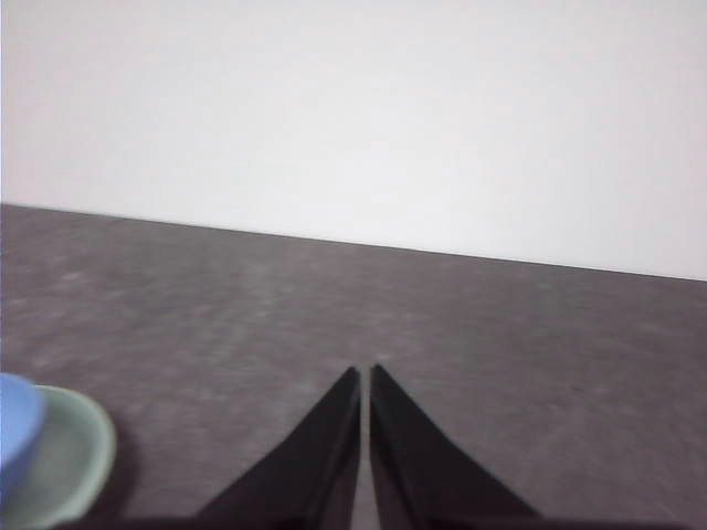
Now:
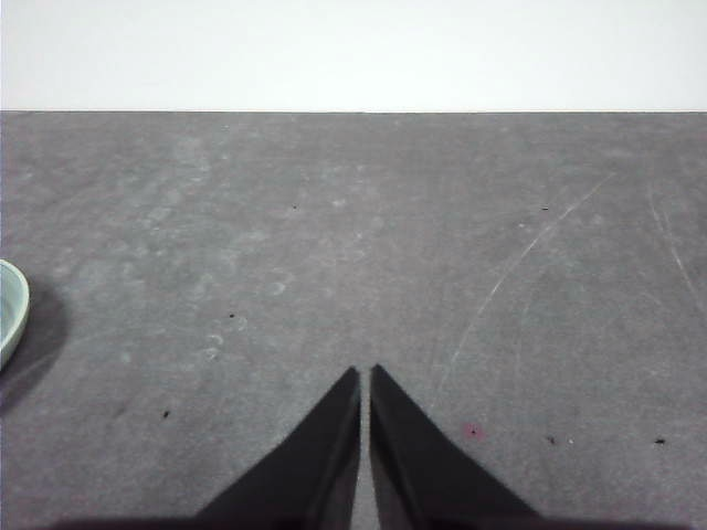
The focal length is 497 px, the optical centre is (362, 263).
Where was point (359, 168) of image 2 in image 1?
[406, 316]
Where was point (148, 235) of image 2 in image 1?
[213, 375]
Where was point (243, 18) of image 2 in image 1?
[317, 163]
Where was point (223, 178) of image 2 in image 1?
[283, 314]
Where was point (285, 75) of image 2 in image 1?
[348, 212]
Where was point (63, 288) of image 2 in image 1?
[136, 428]
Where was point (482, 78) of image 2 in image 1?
[528, 232]
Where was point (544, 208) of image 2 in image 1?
[579, 387]
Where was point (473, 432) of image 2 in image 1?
out of view
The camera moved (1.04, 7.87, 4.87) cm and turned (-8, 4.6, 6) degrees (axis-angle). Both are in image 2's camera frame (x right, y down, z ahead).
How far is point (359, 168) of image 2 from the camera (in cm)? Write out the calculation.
In image 1: (406, 316)
Lens distortion: small
With the camera's turn undone = (406, 316) rotated by (8, -4.6, -6) degrees = (368, 244)
Disparity in y = 244 - 168 = 76 px
Pixels from centre = 244 - 263 = -19 px
Depth = (focal length · move down - pixels from centre · move ahead) / disparity = (497 · 7.87 - (-19) · 4.87) / 76 = (3911.39 - (-92.53)) / 76 = 4003.92 / 76 = 52.7 cm
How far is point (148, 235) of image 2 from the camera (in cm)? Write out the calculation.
In image 1: (213, 375)
Lens distortion: small
With the camera's turn undone = (213, 375) rotated by (8, -4.6, -6) degrees = (182, 323)
Disparity in y = 323 - 235 = 88 px
Pixels from centre = 323 - 263 = 60 px
Depth = (focal length · move down - pixels from centre · move ahead) / disparity = (497 · 7.87 - 60 · 4.87) / 88 = (3911.39 - 292.2) / 88 = 3619.19 / 88 = 41.1 cm
